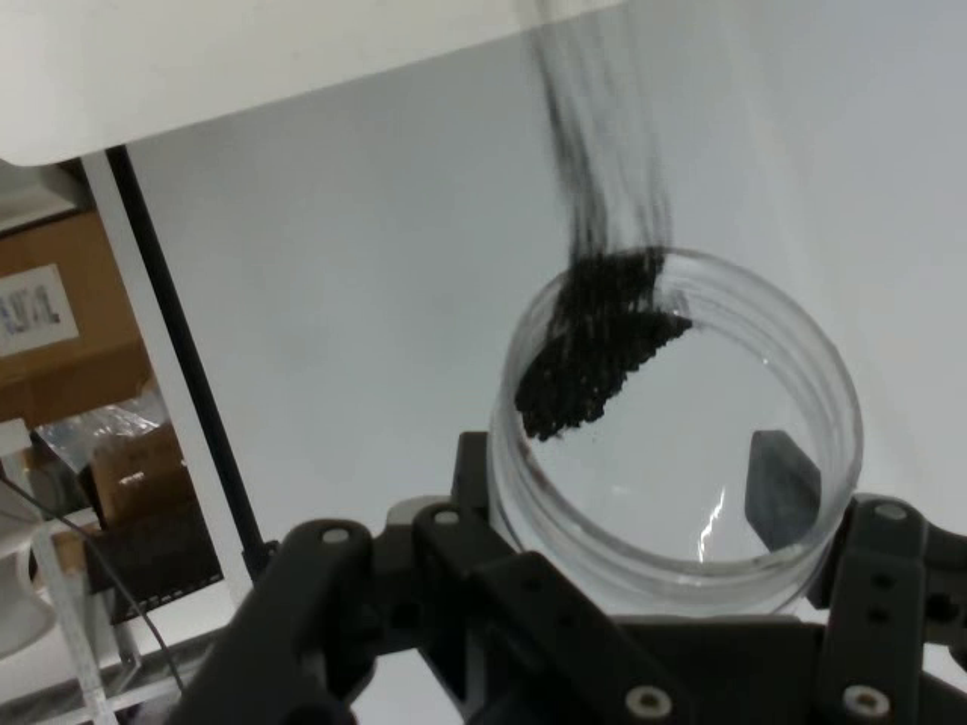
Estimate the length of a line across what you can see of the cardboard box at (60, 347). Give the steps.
True size ~ 23.3 cm
Endpoints: (26, 231), (80, 411)
Size in the image = sqrt((80 - 26)**2 + (411 - 231)**2) = 188 px
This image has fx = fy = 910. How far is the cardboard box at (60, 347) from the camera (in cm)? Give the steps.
Depth = focal length * true size / size in the image = 910 * 23.3 / 188 = 112.8 cm
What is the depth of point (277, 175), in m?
0.991
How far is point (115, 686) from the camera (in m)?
2.348
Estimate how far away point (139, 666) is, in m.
2.341
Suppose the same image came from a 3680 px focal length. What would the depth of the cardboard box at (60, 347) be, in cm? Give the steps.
Depth = focal length * true size / size in the image = 3680 * 23.3 / 188 = 456.1 cm
